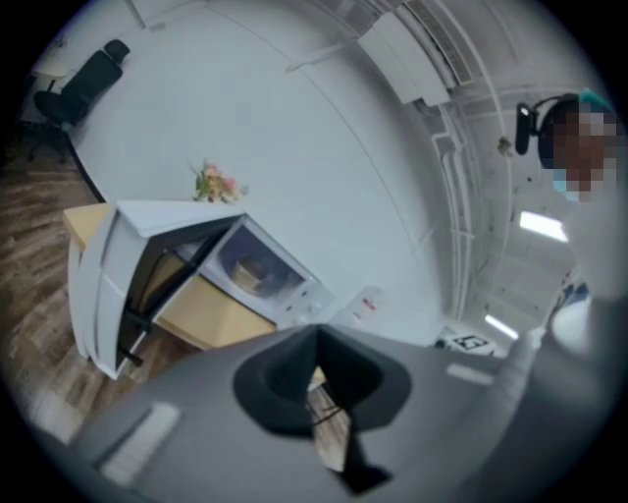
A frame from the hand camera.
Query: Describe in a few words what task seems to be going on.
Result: reaching toward a kitchen-like unit
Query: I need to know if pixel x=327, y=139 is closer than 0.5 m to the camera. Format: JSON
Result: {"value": false}
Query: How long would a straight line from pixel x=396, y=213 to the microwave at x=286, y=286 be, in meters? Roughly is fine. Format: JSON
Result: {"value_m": 1.63}
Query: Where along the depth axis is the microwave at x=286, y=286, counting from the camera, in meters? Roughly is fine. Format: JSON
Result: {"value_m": 0.53}
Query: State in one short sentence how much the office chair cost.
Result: I can't tell the chair's price from a photo.
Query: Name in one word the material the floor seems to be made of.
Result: wood
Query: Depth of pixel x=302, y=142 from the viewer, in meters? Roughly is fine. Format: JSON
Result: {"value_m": 1.04}
